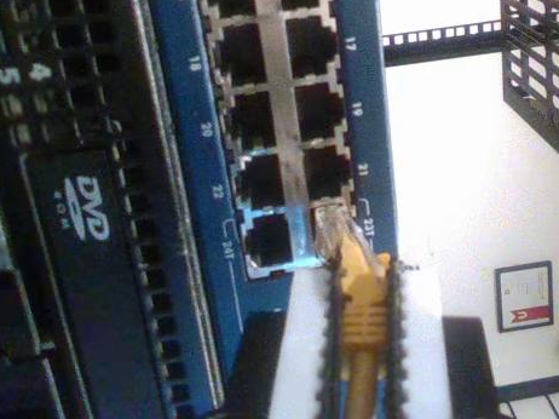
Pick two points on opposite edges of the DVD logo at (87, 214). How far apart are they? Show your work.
Actual size ≈ 1.3 cm
Endpoints: (78, 176), (93, 237)
Apparent size = √((93 - 78)² + (237 - 176)²) = 63 px
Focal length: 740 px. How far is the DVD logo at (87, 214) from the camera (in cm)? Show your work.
Distance = focal length · actual size / apparent size = 740 · 1.3 / 63 = 15.3 cm
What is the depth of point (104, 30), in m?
0.132
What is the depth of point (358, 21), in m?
0.149
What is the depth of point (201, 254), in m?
0.160
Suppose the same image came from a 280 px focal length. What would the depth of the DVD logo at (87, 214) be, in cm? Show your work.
Distance = focal length · actual size / apparent size = 280 · 1.3 / 63 = 5.8 cm
